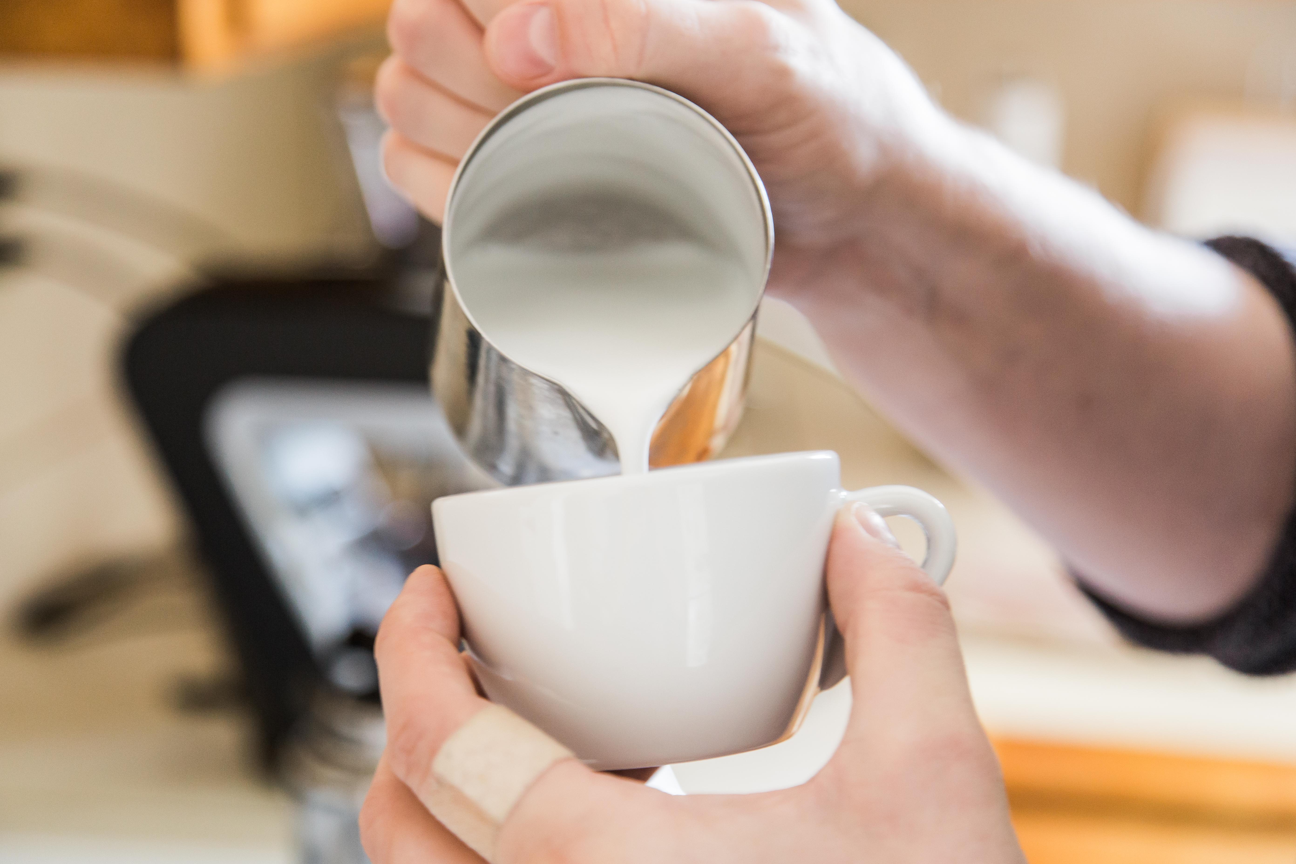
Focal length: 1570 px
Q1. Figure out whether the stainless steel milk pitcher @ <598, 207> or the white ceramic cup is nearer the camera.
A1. The white ceramic cup

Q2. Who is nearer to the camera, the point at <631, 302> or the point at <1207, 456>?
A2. The point at <631, 302>

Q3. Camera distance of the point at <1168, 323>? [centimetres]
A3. 54 centimeters

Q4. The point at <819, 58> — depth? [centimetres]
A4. 42 centimeters

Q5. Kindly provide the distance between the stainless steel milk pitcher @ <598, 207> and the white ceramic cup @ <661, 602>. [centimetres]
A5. 13 centimeters

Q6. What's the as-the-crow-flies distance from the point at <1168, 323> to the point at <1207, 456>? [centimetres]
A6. 5 centimeters

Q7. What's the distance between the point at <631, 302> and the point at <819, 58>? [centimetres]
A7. 8 centimeters

